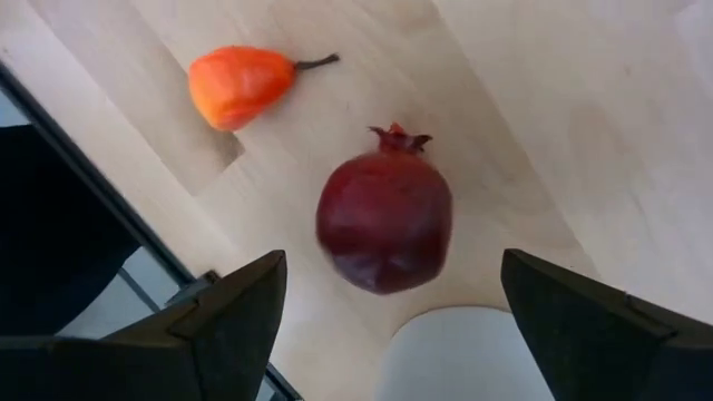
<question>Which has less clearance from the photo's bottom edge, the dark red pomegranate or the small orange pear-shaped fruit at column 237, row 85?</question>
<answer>The dark red pomegranate</answer>
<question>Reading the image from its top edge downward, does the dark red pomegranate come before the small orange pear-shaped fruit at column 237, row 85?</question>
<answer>No</answer>
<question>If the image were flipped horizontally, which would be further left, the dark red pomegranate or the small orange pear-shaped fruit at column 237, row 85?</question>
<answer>The dark red pomegranate</answer>
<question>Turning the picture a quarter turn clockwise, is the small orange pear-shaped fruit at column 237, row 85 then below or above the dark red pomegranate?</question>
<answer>Above</answer>
